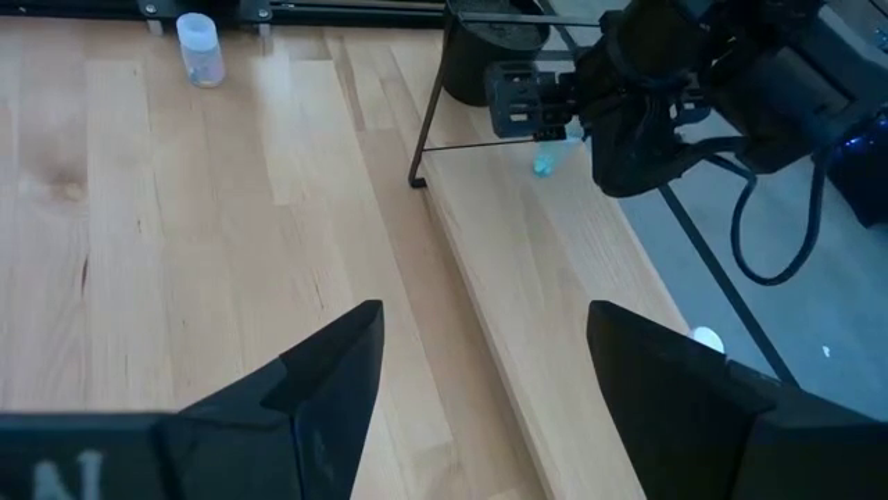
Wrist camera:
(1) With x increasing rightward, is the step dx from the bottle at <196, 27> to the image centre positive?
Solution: yes
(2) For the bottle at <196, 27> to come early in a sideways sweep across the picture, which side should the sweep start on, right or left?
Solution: left
